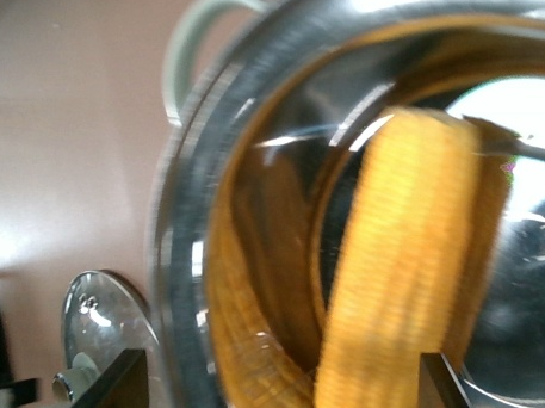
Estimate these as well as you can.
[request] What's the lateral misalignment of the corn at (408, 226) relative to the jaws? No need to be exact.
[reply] Looks like 0.05 m right.
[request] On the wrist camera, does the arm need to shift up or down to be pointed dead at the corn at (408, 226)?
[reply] Up from the camera's view.
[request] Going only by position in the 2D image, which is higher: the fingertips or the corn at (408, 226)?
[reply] The corn at (408, 226) is higher in the 2D image.
